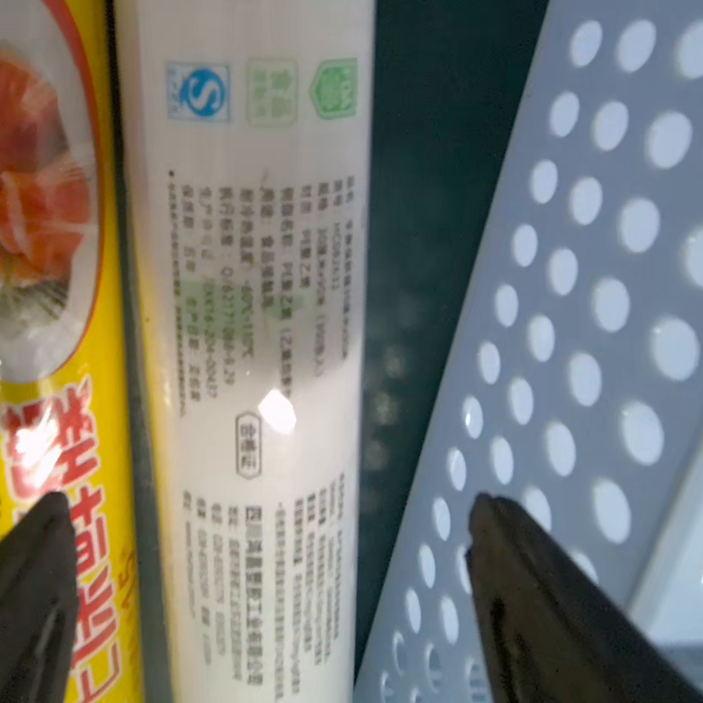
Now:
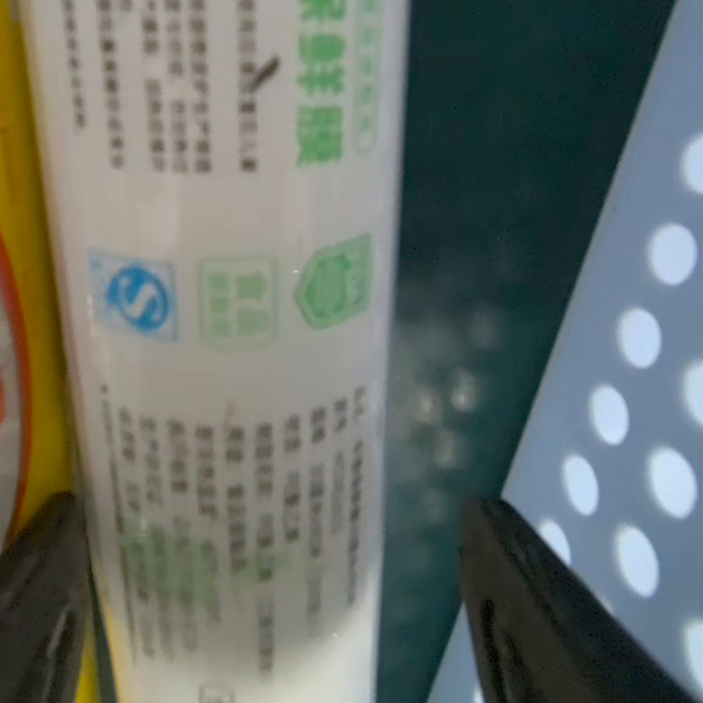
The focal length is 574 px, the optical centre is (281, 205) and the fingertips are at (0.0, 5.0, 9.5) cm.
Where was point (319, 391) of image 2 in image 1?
[324, 169]
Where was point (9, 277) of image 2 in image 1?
[94, 110]
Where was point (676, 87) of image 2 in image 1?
[567, 7]
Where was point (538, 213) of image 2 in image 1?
[472, 111]
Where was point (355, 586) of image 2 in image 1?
[347, 344]
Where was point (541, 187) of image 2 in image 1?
[473, 89]
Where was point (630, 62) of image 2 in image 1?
out of view
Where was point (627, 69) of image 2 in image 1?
out of view
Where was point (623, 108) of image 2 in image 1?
[531, 22]
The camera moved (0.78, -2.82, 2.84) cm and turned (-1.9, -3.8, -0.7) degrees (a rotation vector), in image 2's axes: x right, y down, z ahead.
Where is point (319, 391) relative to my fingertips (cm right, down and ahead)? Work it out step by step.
Match in image 1: (324, 169)
Lens distortion: small
Corrected for the turn = (324, 169) rotated by (1.9, 3.8, 0.7) degrees = (363, 150)
Parallax in y = 150 - 391 = -241 px
Pixels from centre = 150 - 205 = -55 px
Depth = (focal length * move down - pixels from centre * move ahead) / parallax = (574 * (-2.82) - (-55) * 2.84) / (-241) = (-1618.68 - (-156.2)) / (-241) = -1462.48 / (-241) = 6.1 cm
Right of the camera ~ 0.4 cm
Down from the camera ~ 1.8 cm
Offset = (right, down, depth) - fingertips = (0.4, 1.8, 6.1) - (0.0, 5.0, 9.5) = (0.4, -3.2, -3.4) cm
Between the fingers? no
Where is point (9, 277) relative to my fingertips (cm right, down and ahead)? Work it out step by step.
Match in image 1: (94, 110)
Lens distortion: small
Corrected for the turn = (94, 110) rotated by (1.9, 3.8, 0.7) degrees = (136, 90)
Parallax in y = 90 - 277 = -187 px
Pixels from centre = 90 - 205 = -115 px
Depth = (focal length * move down - pixels from centre * move ahead) / parallax = (574 * (-2.82) - (-115) * 2.84) / (-187) = (-1618.68 - (-326.6)) / (-187) = -1292.08 / (-187) = 6.9 cm
Right of the camera = (x - centre x) * depth / focal length = (9 - 281) * 6.9 / 574 = -3.3 cm
Down from the camera = (y - centre y) * depth / focal length = (277 - 205) * 6.9 / 574 = 0.9 cm
Offset = (right, down, depth) - fingertips = (-3.3, 0.9, 6.9) - (0.0, 5.0, 9.5) = (-3.3, -4.1, -2.6) cm
Between the fingers? no
